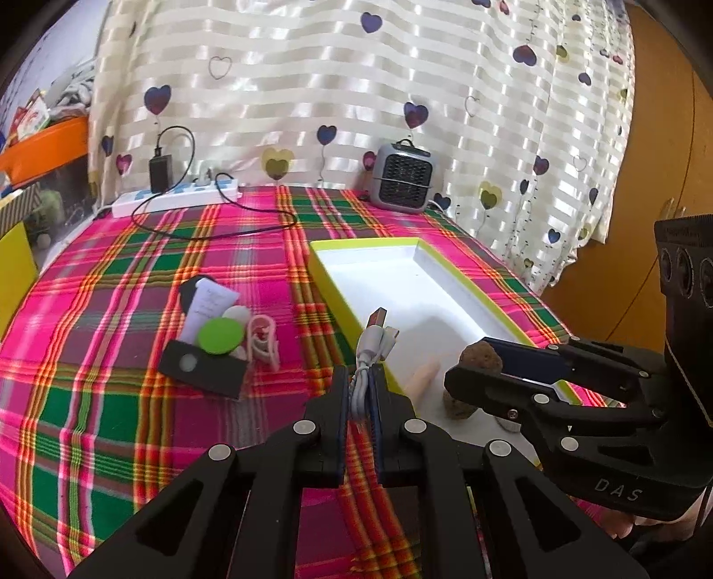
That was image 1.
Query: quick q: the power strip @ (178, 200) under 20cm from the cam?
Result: no
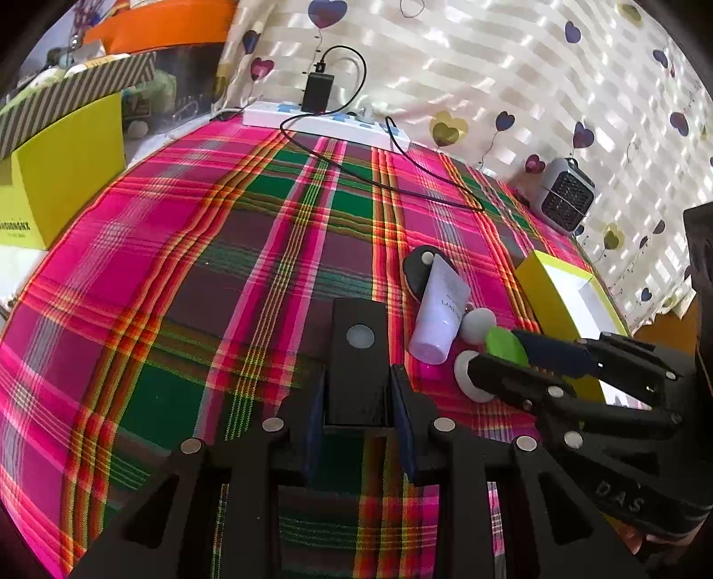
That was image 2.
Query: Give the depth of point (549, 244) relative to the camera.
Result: That's 34.9cm.
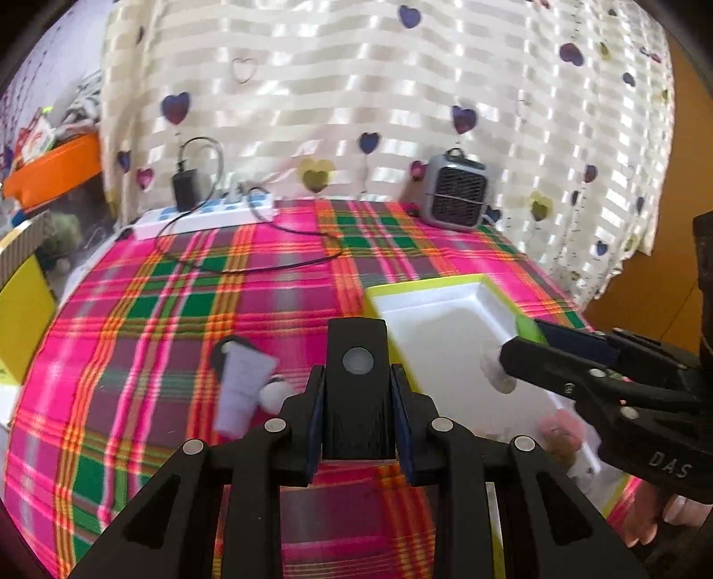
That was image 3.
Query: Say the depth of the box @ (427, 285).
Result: I'd estimate 27.2cm.
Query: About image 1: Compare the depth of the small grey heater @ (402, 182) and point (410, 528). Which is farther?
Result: That would be the small grey heater @ (402, 182).
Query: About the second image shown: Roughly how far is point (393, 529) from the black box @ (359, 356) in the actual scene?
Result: I'd say 8.2cm.
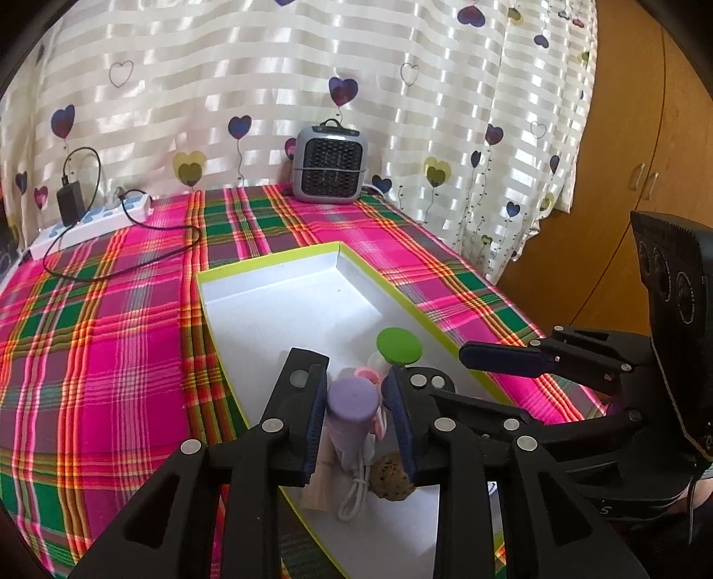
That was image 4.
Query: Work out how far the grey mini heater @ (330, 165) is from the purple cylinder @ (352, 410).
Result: Best guess: 39.9cm.
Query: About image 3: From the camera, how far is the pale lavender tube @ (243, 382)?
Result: Approximately 17.2cm.
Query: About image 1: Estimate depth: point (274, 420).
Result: I'd say 16.2cm.
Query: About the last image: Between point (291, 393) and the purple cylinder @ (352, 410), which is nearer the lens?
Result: The purple cylinder @ (352, 410).
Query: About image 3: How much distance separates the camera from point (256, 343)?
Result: 22.8cm.
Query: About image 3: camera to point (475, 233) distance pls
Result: 47.7cm, roughly.
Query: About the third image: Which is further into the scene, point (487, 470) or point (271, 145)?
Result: Point (271, 145), I'd say.
